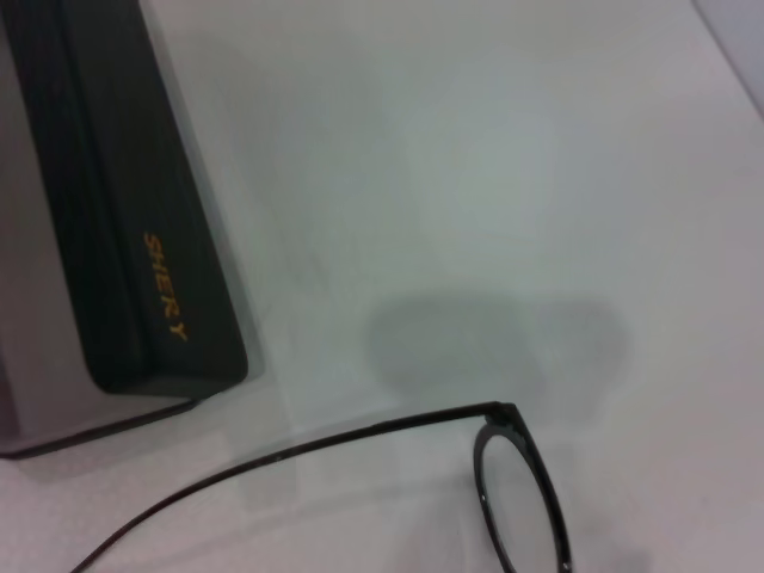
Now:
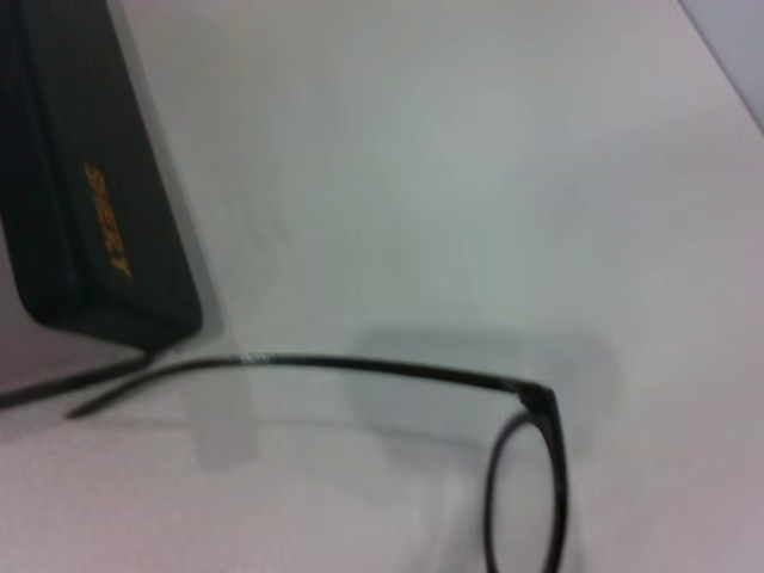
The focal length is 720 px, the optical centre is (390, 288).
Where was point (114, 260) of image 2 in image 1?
[172, 328]
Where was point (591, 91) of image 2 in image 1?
[620, 124]
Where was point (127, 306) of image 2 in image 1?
[184, 370]
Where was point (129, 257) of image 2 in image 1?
[184, 320]
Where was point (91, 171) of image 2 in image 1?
[149, 240]
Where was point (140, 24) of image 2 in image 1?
[184, 68]
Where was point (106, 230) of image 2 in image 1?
[165, 298]
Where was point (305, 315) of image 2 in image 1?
[341, 355]
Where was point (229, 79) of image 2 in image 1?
[269, 121]
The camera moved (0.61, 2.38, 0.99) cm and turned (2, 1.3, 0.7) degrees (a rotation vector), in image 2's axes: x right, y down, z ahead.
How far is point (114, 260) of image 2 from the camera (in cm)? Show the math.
Match in image 1: (172, 328)
Lens distortion: small
With the camera's turn undone = (172, 328) rotated by (-2, -1.3, -0.7) degrees = (154, 356)
Parallax in y = 356 - 260 = 96 px
Pixels from centre = 356 - 288 = 68 px
Depth = (focal length * move down - pixels from centre * move ahead) / parallax = (720 * 2.38 - 68 * 0.99) / 96 = (1713.6 - 67.32) / 96 = 1646.28 / 96 = 17.1 cm
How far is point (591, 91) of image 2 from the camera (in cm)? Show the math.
Match in image 1: (620, 124)
Lens distortion: small
With the camera's turn undone = (620, 124) rotated by (-2, -1.3, -0.7) degrees = (599, 149)
Parallax in y = 149 - 91 = 58 px
Pixels from centre = 149 - 288 = -139 px
Depth = (focal length * move down - pixels from centre * move ahead) / parallax = (720 * 2.38 - (-139) * 0.99) / 58 = (1713.6 - (-137.61)) / 58 = 1851.21 / 58 = 31.9 cm
